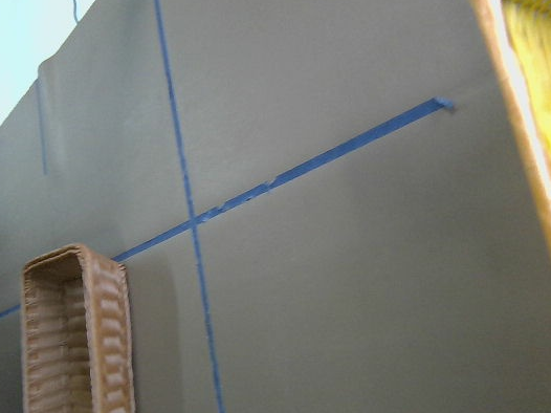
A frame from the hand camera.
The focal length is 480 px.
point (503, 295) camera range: 32.0 centimetres.
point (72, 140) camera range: 79.7 centimetres.
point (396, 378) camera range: 37.1 centimetres.
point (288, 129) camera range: 46.2 centimetres.
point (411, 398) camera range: 36.1 centimetres.
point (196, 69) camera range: 56.7 centimetres.
